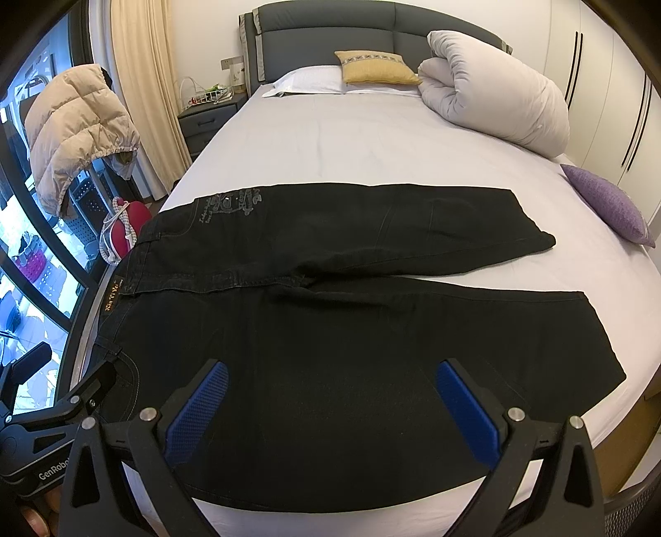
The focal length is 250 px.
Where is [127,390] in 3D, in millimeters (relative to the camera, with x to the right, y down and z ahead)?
(-214, 109, 185)

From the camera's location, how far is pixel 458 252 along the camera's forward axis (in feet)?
1.169

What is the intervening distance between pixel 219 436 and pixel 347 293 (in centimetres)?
19.0

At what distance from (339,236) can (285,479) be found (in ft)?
0.943

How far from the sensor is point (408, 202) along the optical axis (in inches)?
16.55

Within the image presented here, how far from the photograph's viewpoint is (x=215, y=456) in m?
0.160

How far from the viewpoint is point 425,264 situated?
33.3 cm

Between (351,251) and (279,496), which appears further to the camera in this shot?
(351,251)

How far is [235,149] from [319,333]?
651 millimetres

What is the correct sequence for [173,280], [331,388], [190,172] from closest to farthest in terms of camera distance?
[331,388] → [173,280] → [190,172]

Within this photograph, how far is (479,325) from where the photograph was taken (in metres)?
0.258

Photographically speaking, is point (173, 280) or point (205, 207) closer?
point (173, 280)

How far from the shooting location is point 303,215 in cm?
36.2

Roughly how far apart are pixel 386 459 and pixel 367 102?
1.318 m

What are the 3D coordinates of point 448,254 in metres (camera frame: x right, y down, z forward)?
(0.174, -0.048, 0.350)

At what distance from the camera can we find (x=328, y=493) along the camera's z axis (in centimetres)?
14.7

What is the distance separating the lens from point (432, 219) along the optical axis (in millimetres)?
391
